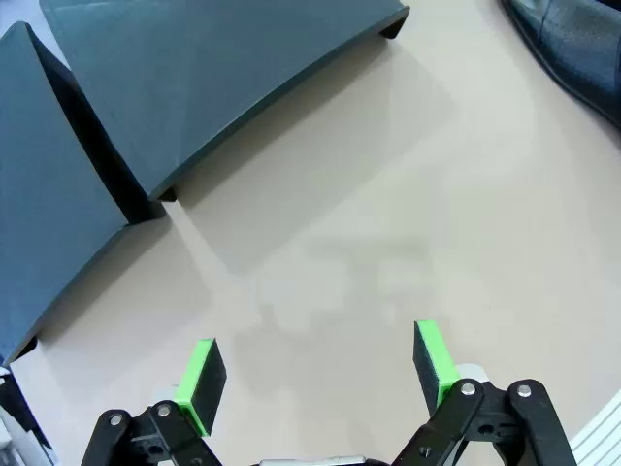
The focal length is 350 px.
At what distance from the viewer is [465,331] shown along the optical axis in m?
0.230

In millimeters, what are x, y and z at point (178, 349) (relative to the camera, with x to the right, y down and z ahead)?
(-109, 89, 261)

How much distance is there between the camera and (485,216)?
0.771 feet

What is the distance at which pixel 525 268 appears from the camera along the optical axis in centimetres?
22.7

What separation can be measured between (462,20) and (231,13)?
198 millimetres

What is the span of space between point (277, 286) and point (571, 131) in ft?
0.893

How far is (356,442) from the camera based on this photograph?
0.233 metres

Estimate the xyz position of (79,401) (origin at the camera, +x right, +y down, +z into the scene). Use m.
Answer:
(-0.237, 0.165, 0.273)

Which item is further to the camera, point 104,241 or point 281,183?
point 281,183

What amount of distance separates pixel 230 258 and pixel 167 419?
176mm

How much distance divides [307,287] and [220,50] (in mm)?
172

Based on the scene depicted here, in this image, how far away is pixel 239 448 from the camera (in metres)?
0.246

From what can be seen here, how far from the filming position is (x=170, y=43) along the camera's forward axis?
198 millimetres

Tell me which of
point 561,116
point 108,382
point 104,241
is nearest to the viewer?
point 104,241

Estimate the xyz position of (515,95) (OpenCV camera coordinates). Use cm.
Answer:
(16.4, -11.6, 23.9)

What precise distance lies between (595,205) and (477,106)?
0.127 m

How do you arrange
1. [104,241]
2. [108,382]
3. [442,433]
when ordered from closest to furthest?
[442,433]
[104,241]
[108,382]

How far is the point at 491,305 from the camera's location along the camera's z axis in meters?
0.228

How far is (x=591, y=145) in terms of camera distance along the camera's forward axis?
0.224 m

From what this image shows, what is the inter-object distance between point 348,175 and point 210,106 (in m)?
0.109

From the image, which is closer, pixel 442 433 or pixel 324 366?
pixel 442 433

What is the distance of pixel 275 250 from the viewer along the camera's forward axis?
10.09 inches
